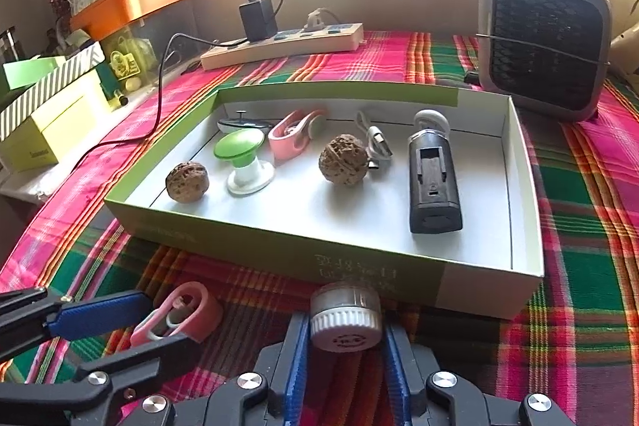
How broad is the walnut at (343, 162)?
roughly 2.9 cm
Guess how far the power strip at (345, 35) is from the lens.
roughly 35.7 cm
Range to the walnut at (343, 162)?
roughly 16.9 cm
